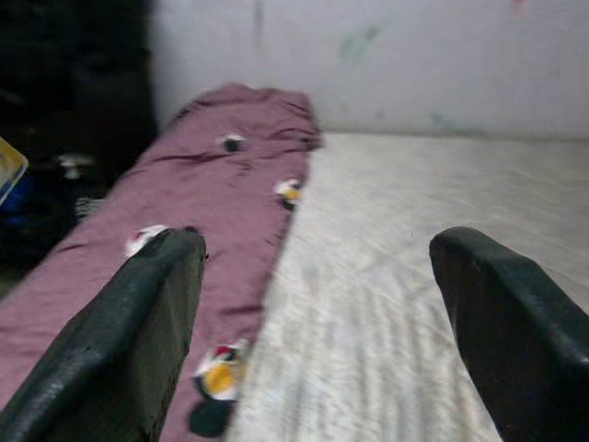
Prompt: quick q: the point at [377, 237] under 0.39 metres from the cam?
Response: No.

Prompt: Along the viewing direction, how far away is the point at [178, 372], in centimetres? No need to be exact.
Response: About 8 centimetres from the camera.

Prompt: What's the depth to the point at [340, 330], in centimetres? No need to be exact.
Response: The depth is 56 centimetres.

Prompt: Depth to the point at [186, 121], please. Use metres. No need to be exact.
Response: The camera is 1.12 metres from the point at [186, 121].

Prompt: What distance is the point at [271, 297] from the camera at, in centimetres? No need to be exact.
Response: Around 61 centimetres.

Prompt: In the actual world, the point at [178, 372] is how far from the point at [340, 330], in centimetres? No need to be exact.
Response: Around 50 centimetres, point to point.

